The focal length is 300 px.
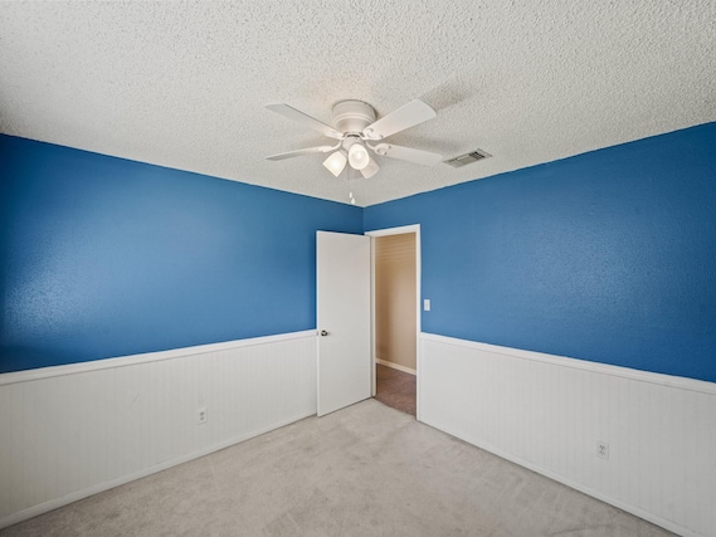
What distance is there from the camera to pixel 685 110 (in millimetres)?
1522

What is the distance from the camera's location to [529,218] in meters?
2.37

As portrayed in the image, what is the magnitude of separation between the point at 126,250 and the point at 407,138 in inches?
86.3

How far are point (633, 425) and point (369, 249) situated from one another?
2785 mm

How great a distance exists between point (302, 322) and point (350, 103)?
2.32 m

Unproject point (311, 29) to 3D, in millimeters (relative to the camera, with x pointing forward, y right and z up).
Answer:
(1081, -165, 863)

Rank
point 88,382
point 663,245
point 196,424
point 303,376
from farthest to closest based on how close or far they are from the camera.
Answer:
point 303,376 > point 196,424 > point 88,382 > point 663,245

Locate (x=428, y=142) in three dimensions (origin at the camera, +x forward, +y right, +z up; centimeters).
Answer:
(199, 48, 85)

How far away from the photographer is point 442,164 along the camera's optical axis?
7.70ft

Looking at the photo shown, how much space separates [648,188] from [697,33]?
1.06 meters

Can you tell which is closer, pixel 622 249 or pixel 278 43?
pixel 278 43

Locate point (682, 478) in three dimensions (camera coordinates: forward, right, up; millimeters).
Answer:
(1664, 1911, -1235)

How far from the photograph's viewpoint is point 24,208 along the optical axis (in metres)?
1.98

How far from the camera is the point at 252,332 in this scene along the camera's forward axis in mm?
2899

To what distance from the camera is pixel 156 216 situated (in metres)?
2.42

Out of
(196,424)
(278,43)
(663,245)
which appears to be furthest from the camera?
(196,424)

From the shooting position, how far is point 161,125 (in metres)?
1.81

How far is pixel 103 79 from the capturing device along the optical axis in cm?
140

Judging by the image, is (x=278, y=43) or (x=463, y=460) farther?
(x=463, y=460)

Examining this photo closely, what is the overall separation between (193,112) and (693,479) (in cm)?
352

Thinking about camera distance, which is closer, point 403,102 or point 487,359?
point 403,102

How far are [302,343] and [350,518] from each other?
1.65 meters

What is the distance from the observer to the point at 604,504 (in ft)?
6.19
